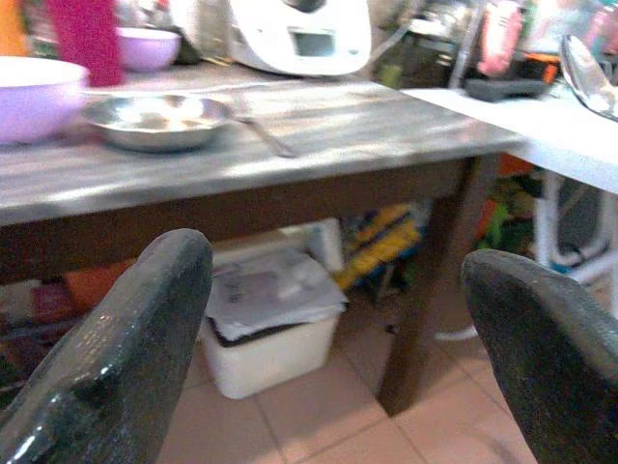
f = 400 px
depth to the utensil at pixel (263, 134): 46.9 centimeters
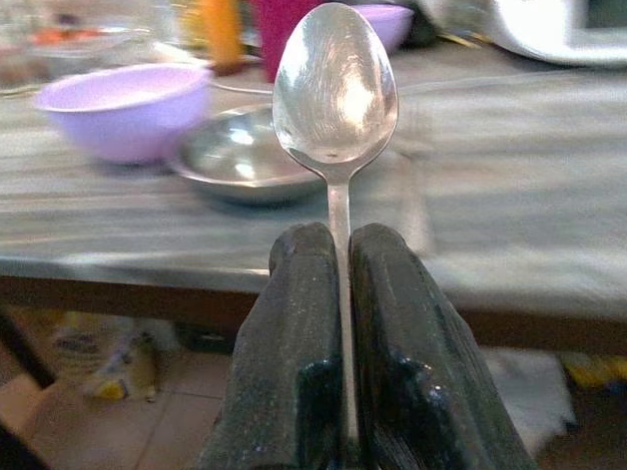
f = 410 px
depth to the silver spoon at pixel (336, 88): 12.4 centimeters
